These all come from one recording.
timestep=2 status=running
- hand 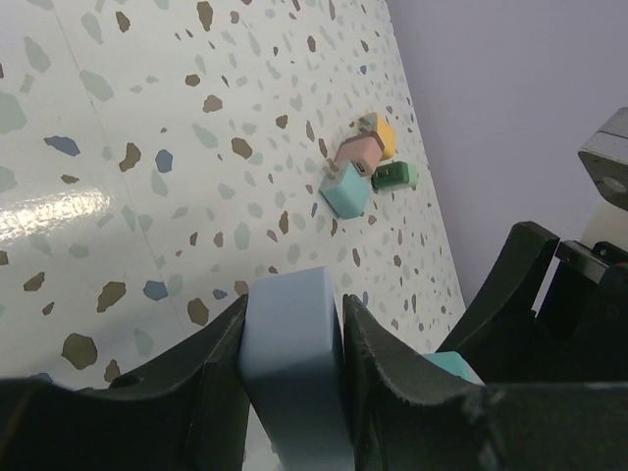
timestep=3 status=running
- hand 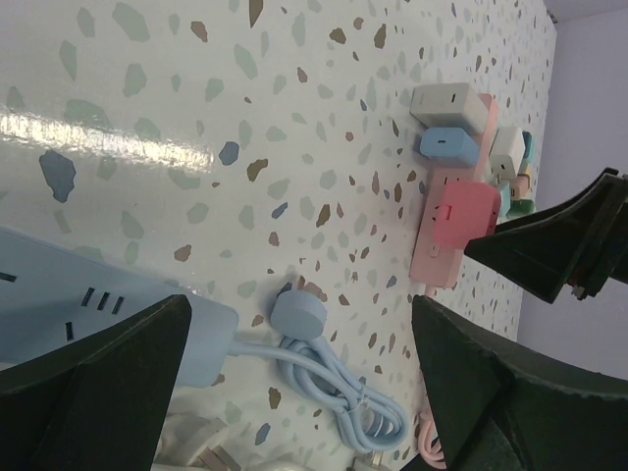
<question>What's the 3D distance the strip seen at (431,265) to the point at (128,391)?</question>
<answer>336 mm</answer>
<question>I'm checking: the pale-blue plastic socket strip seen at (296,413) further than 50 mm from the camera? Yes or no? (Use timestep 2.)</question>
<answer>yes</answer>
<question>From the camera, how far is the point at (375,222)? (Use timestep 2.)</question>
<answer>456 mm</answer>
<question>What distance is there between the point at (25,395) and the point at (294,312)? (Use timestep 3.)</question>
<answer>186 mm</answer>
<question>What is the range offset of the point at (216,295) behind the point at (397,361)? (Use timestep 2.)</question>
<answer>176 mm</answer>
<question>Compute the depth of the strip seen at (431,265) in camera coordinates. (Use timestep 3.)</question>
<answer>392 mm</answer>
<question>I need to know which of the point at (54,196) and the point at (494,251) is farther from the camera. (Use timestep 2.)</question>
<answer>the point at (494,251)</answer>
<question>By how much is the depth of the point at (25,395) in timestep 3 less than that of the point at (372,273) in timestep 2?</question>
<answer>369 mm</answer>
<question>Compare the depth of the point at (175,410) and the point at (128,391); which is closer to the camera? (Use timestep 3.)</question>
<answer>the point at (128,391)</answer>
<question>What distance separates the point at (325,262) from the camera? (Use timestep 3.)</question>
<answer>302 mm</answer>
